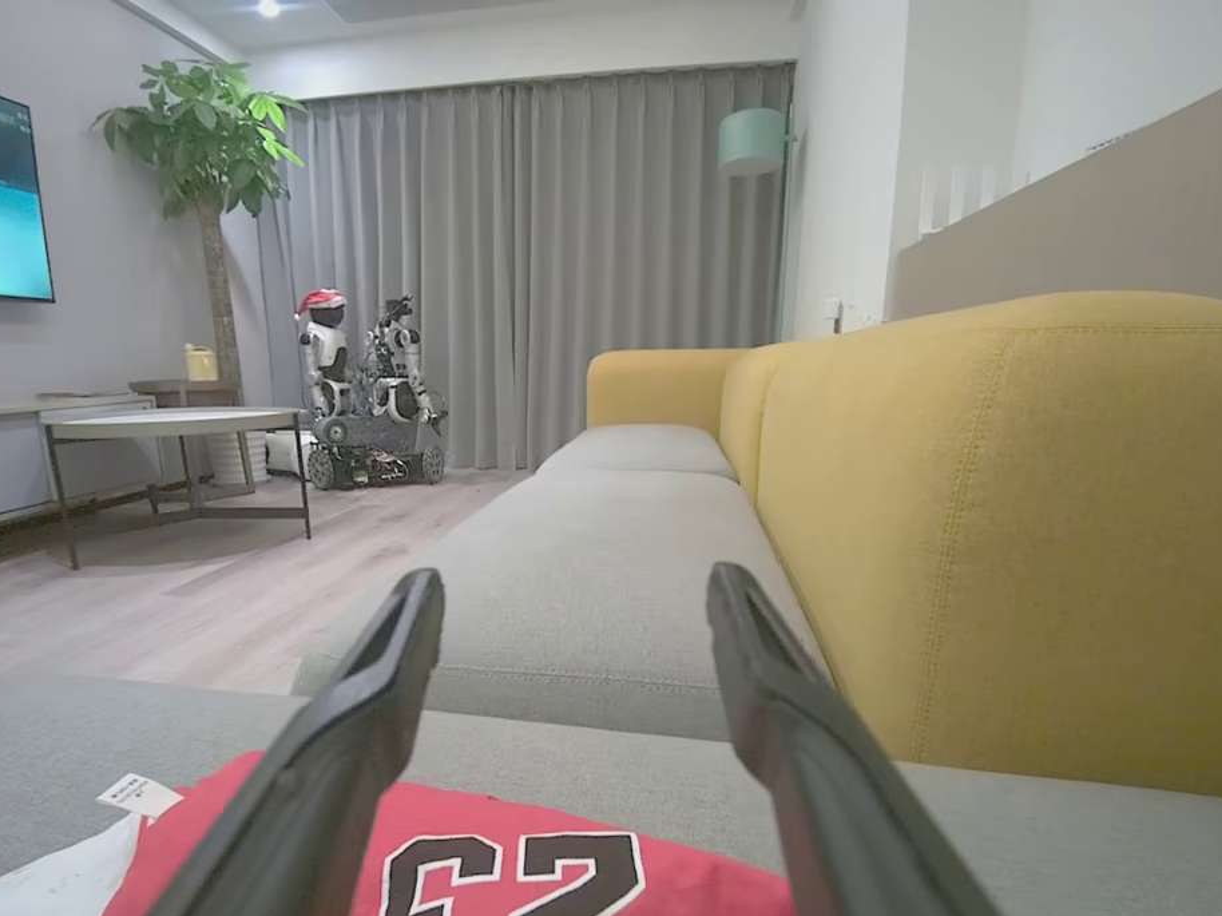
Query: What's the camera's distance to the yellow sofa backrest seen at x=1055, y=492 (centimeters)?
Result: 46.2
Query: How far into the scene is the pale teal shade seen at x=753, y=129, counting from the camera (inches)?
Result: 111.3
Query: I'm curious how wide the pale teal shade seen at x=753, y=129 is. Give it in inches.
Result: 11.1
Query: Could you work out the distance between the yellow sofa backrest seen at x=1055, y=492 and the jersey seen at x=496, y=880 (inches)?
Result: 18.3
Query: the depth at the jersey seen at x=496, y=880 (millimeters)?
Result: 222
